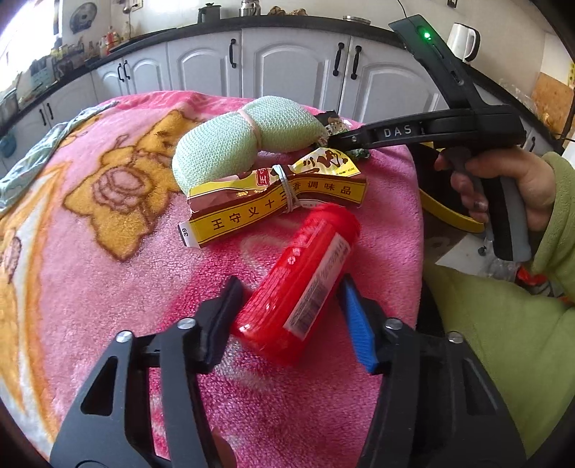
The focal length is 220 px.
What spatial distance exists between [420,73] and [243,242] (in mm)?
781

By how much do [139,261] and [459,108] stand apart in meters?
0.230

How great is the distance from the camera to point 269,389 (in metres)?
0.086

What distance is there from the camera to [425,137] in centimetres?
11.2

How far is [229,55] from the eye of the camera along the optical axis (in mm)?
639

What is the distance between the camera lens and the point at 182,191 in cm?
16.7

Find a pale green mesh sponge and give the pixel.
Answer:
(237, 144)

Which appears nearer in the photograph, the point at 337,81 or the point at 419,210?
the point at 419,210

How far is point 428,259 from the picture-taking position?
366 mm

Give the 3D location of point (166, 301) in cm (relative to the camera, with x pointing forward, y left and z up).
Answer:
(10.9, 7.0, -4.2)

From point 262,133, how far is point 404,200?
0.134 meters

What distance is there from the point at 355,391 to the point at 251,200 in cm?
12.4

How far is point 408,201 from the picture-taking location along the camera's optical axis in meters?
0.176

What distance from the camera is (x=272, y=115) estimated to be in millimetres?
165

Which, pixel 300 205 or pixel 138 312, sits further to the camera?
pixel 300 205

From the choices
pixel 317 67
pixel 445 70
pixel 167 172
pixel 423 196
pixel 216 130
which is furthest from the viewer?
pixel 317 67

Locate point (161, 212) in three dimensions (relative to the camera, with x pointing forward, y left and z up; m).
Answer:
(0.152, 0.097, 0.013)

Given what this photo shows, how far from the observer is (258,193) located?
0.134m

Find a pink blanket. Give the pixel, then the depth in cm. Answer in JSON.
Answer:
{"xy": [108, 288], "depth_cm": 10.7}
